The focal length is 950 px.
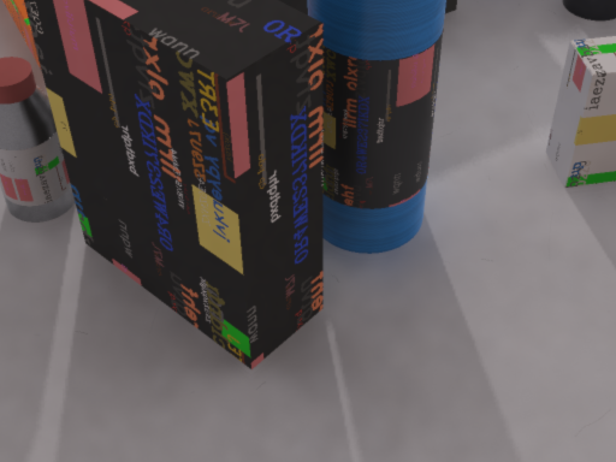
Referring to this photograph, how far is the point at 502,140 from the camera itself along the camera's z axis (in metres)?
0.69

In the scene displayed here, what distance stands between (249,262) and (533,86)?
347 mm

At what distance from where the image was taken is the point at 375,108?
528 millimetres

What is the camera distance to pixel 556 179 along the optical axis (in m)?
0.66

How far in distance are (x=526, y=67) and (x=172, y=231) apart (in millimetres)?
364

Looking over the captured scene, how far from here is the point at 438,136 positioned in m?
0.69

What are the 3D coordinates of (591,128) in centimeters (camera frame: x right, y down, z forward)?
(18.6, -6.8, 61.6)

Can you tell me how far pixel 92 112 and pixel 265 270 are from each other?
0.12 metres

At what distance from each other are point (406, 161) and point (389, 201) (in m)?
0.03

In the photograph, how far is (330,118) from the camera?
21.48 inches

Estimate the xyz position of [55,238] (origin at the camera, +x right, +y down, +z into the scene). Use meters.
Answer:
(-0.163, 0.005, 0.624)

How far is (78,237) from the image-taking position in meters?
0.62

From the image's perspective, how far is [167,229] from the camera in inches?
20.56

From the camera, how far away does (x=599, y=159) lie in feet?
2.09

